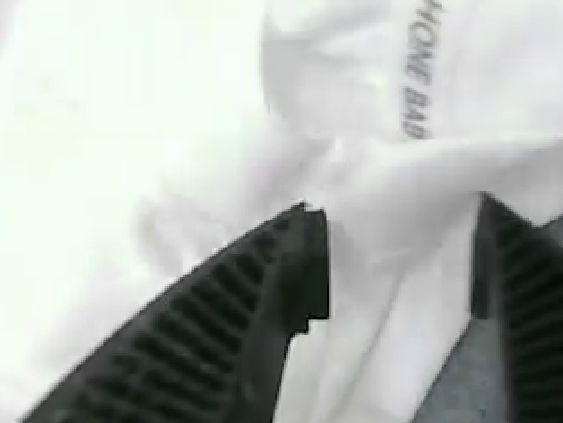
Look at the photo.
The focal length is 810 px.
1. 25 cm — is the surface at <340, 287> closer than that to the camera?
Yes.
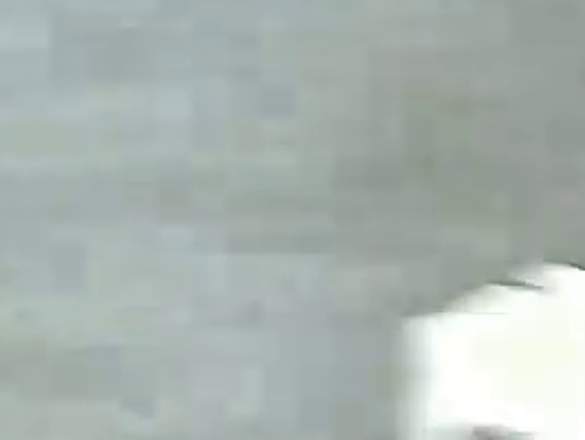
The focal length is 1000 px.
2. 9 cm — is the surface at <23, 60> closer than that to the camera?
No.
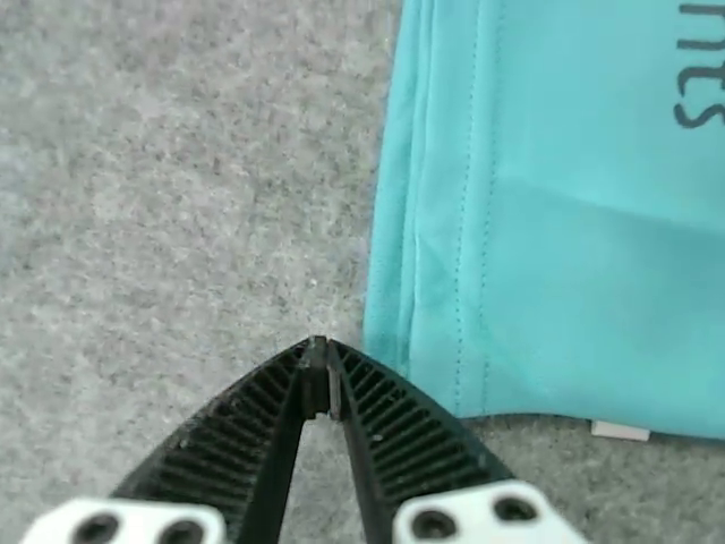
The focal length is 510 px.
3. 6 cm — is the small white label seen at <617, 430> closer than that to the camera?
No.
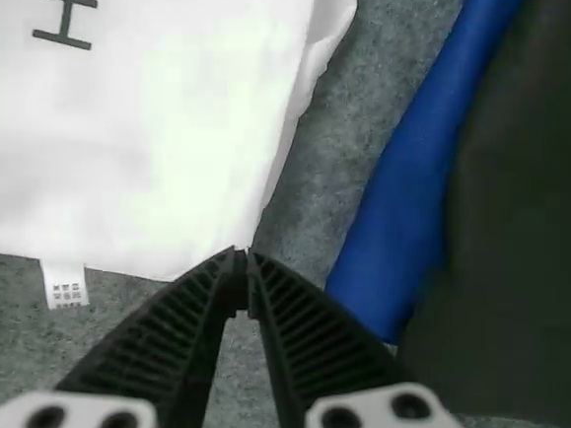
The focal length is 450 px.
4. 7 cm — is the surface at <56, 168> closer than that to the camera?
No.
